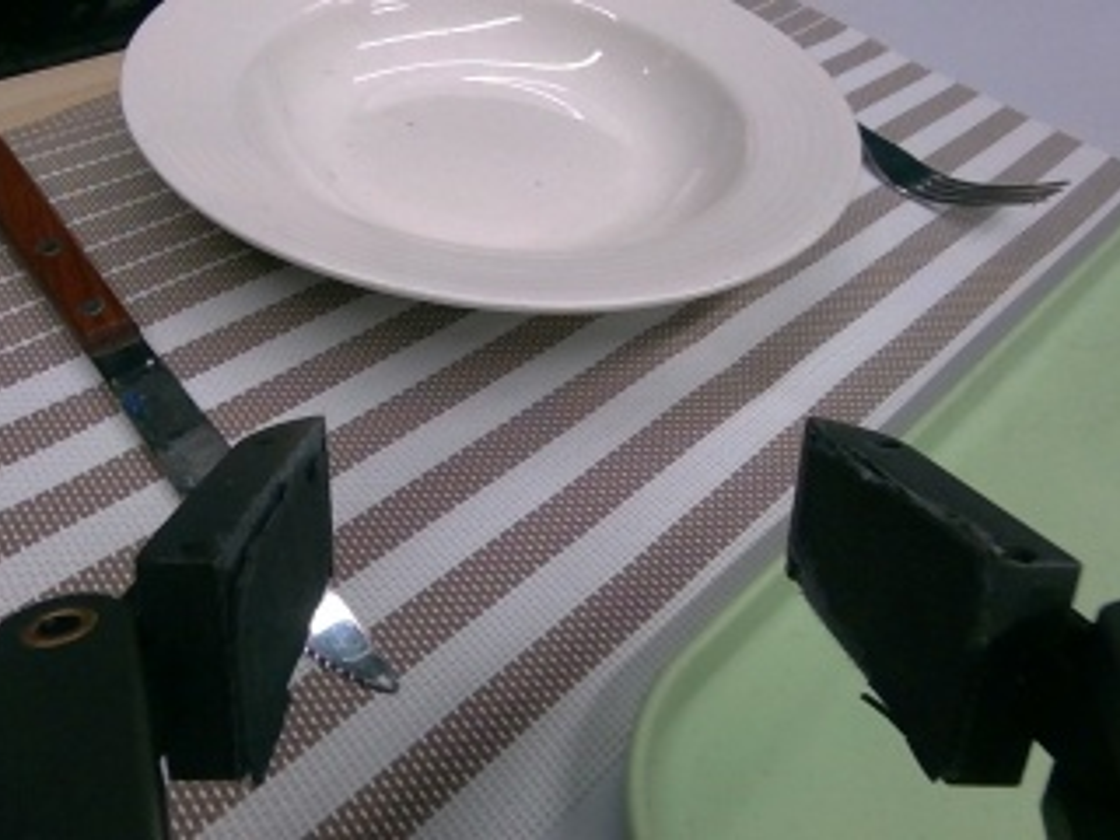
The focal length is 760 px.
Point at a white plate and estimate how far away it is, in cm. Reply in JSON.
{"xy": [530, 155], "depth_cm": 24.4}
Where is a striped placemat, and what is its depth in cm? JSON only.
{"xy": [565, 446], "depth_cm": 18.1}
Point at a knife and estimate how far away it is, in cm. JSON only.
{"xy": [183, 442], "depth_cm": 16.8}
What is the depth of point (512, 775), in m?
0.133
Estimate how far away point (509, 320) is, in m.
0.207
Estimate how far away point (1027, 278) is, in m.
0.244
